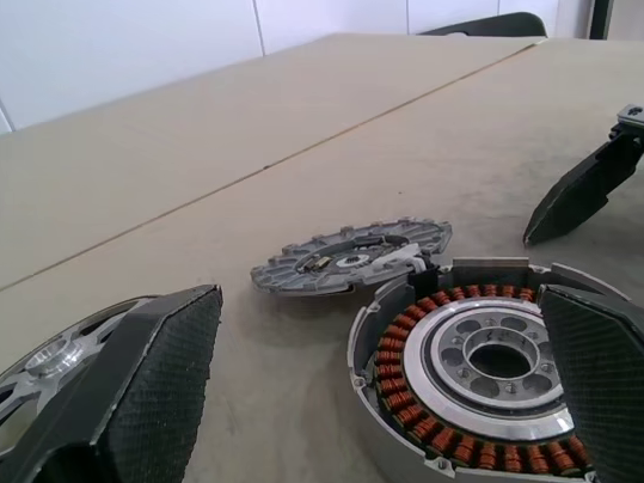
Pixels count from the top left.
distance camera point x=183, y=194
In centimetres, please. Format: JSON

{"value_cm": 34.6}

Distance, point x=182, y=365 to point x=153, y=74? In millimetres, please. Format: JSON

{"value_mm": 696}

